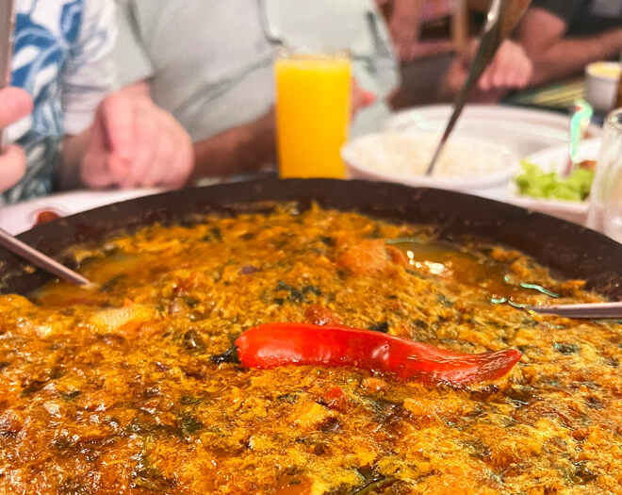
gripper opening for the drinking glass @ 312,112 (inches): 2.9
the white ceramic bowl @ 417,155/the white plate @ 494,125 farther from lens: white plate
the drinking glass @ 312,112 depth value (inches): 34.6
